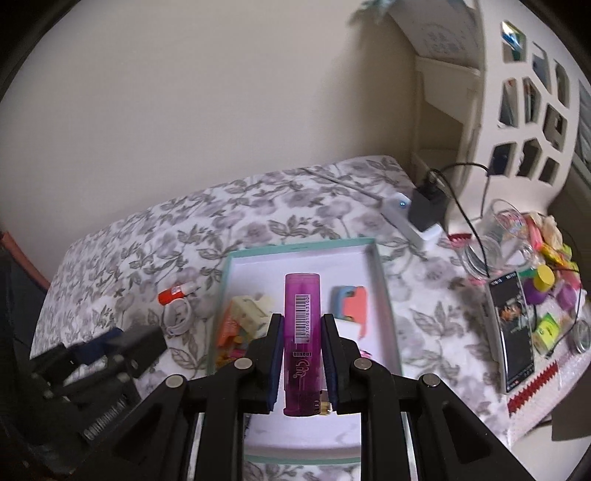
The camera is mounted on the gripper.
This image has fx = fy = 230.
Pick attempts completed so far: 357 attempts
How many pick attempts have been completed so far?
A total of 357 pick attempts have been completed so far.
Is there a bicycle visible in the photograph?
No, there is not.
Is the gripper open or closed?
It appears to be holding an object.
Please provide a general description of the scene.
A black robotic gripper is positioned above a surface covered with a grey and white floral cloth. Various small items rest on a tray with a pale green rim, and a power strip, a smartphone and a clear glass vessel are visible to the right. A plain wall stands in the background.
does the point seen at column 253, row 309 exceed 10 cm in distance from the camera
Yep
depth of the surface at column 271, row 242
(Unit: centimeters)
The camera is 39.1 cm from the surface at column 271, row 242.
I'm wondering how far the point seen at column 302, row 333 is from the point seen at column 174, row 294. (Unit: centimeters)
It's about 30.8 cm.
